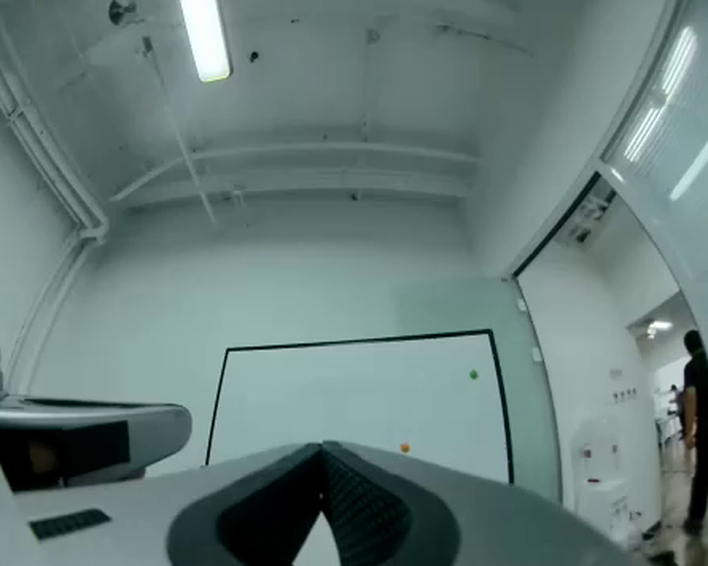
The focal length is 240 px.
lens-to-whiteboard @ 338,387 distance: 87 centimeters
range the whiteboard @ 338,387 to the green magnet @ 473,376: 51 centimeters
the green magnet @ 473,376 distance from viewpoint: 81 centimeters
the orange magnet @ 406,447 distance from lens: 70 centimeters
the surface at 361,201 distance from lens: 264 centimeters
